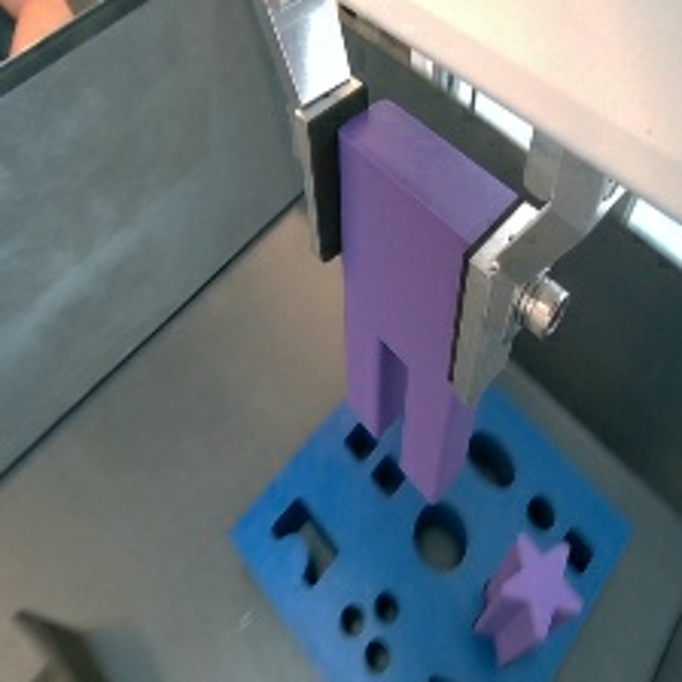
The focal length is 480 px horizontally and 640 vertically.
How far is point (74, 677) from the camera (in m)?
0.342
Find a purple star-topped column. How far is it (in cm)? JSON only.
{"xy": [528, 598], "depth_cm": 25.8}
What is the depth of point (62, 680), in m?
0.334
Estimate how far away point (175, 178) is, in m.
0.508
